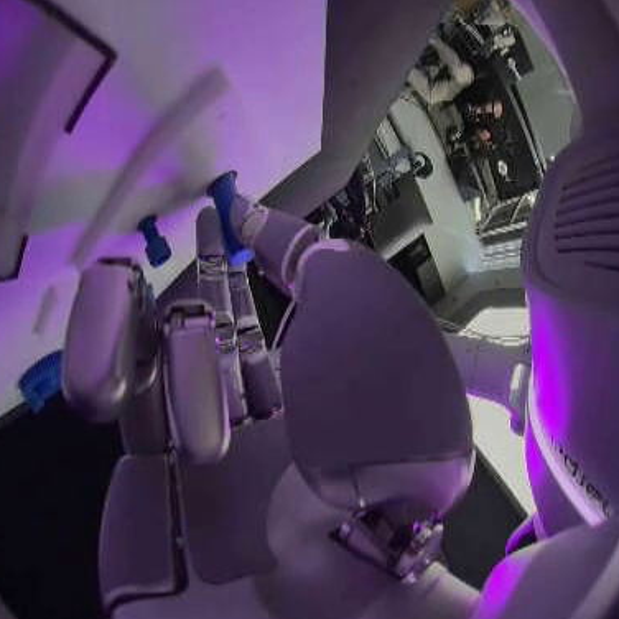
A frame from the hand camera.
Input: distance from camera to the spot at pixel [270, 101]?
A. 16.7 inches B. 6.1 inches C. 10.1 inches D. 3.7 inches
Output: D. 3.7 inches
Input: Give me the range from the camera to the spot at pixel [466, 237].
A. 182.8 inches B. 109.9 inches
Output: B. 109.9 inches
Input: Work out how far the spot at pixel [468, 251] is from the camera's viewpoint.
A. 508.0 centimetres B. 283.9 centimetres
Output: B. 283.9 centimetres
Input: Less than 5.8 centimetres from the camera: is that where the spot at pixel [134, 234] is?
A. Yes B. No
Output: B. No
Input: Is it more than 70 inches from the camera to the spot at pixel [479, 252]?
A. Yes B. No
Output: A. Yes
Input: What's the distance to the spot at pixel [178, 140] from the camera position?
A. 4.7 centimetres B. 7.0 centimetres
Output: B. 7.0 centimetres
